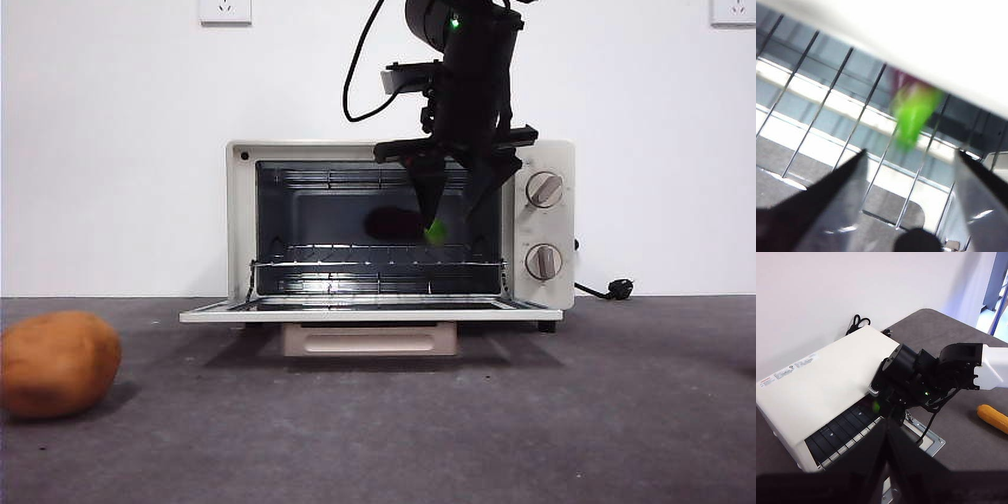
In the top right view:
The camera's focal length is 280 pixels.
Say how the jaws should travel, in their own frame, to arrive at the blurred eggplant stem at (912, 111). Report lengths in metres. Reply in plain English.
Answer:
Approximately 0.002 m to the left, 0.009 m up and 0.042 m forward.
